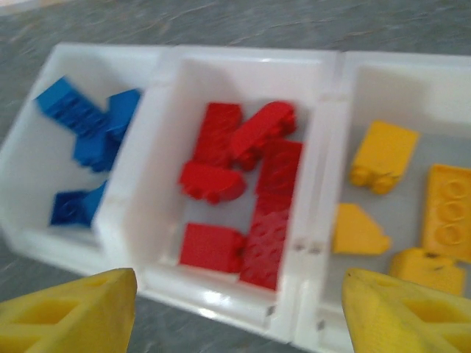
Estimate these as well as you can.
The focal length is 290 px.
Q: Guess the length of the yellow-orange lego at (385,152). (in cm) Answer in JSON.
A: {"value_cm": 4.7}
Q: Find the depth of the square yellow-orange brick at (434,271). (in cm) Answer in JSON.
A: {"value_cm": 16.8}
